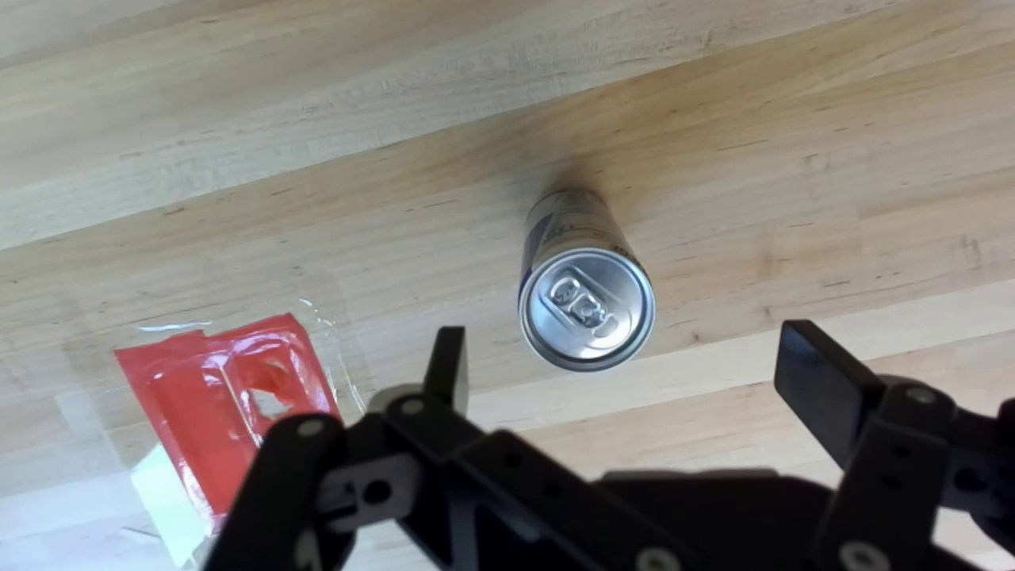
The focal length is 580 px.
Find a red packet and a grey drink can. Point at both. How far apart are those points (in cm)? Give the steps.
Red packet: pixel (224, 383), depth ≈ 37.1 cm
Grey drink can: pixel (587, 298), depth ≈ 21.6 cm
Gap across the image ≈ 21.9 cm
Depth gap = 37.1 - 21.6 = 15.5 cm
Total distance = √(gap across the image² + depth gap²) = √(21.9² + 15.5²) = 26.8 cm
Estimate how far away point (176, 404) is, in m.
0.38
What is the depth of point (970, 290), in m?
0.34
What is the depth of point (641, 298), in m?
0.22
